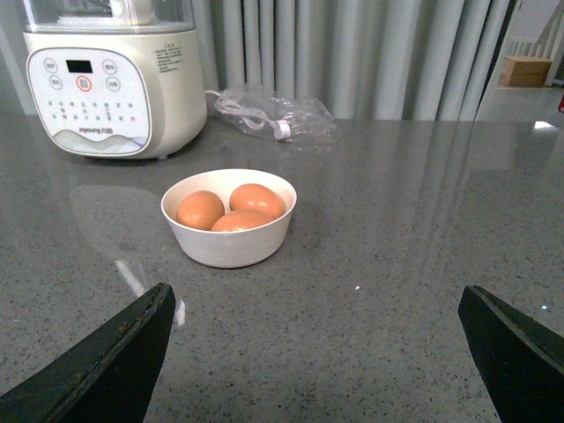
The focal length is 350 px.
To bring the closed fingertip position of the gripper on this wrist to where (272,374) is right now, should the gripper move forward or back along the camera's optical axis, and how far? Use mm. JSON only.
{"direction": "forward", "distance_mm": 114}

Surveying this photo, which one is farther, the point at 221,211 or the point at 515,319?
the point at 221,211

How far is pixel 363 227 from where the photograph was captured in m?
0.36

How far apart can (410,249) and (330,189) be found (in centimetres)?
14.1

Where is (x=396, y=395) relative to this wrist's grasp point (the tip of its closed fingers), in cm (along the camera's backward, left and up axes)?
(-10.3, -5.8, -8.2)

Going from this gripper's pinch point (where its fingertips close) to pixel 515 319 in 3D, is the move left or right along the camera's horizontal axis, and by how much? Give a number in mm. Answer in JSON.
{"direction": "right", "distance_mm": 46}

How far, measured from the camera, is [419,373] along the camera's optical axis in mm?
215

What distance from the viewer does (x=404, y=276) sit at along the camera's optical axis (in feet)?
0.96

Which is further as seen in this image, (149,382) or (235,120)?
(235,120)

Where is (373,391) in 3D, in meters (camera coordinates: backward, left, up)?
(-0.205, -0.053, -0.104)

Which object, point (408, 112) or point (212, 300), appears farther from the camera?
point (408, 112)

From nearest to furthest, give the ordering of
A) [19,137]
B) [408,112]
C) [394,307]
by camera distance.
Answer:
[394,307] → [19,137] → [408,112]

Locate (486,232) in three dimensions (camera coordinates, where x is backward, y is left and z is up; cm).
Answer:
(-35.2, -20.6, -1.7)

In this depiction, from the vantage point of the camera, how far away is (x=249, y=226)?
0.922 feet

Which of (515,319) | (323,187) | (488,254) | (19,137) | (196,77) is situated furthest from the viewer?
(19,137)

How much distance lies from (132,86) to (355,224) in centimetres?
30.8

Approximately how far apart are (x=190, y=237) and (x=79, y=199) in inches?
8.50

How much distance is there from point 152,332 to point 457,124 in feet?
2.40

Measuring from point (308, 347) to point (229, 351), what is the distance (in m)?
0.05

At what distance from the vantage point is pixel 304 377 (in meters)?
0.21

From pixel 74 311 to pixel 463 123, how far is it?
71.3 centimetres

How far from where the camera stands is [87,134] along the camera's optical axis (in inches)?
17.76

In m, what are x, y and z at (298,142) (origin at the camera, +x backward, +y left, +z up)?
(-0.582, -0.026, 0.122)

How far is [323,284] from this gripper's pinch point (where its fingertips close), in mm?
189

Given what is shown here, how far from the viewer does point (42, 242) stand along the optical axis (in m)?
0.33

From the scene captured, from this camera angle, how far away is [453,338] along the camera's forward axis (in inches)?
9.36

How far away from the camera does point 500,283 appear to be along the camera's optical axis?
0.29 meters
